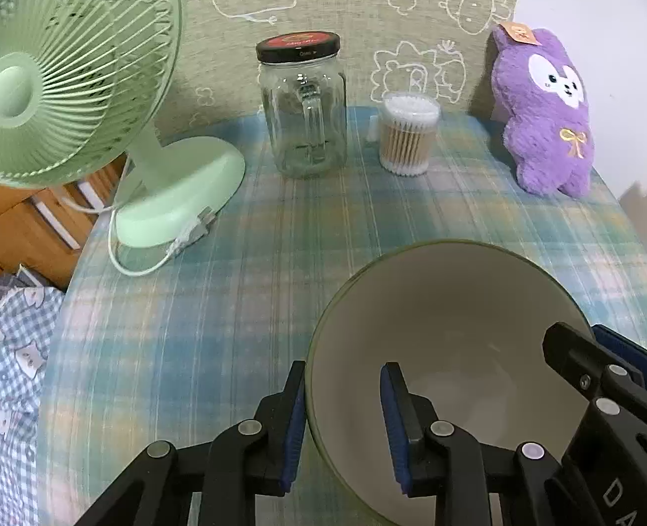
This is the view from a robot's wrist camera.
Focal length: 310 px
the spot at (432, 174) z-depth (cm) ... 30.1
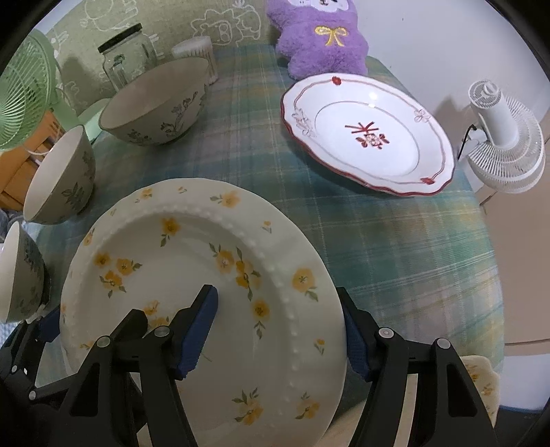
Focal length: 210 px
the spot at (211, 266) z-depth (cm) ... 12.6
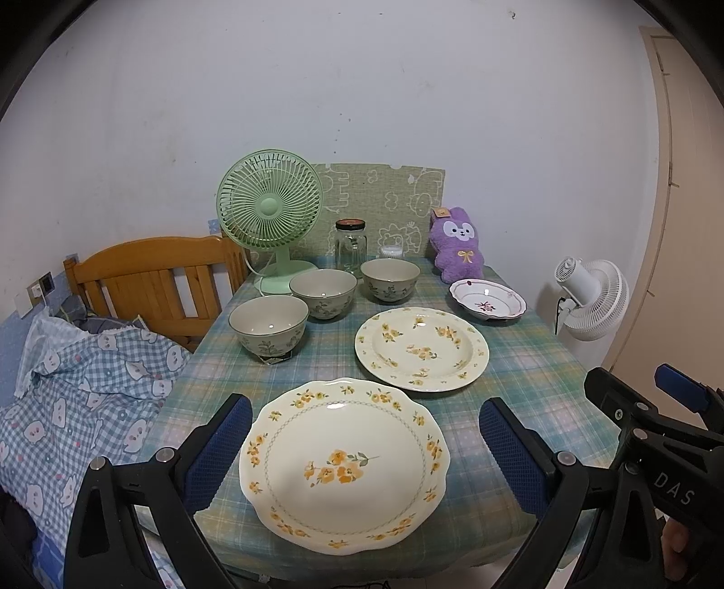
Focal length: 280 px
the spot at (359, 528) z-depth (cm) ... 19.7
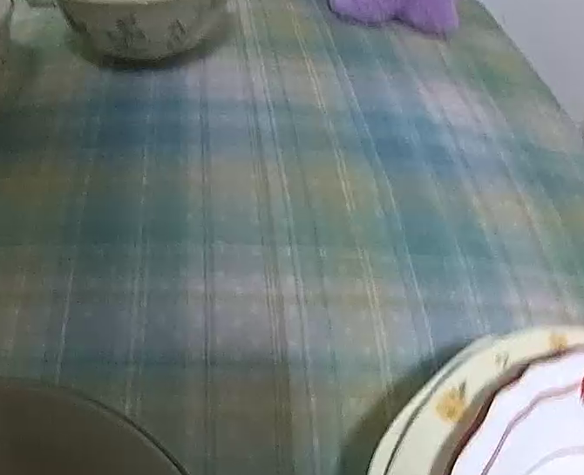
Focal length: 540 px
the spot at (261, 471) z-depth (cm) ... 18.7
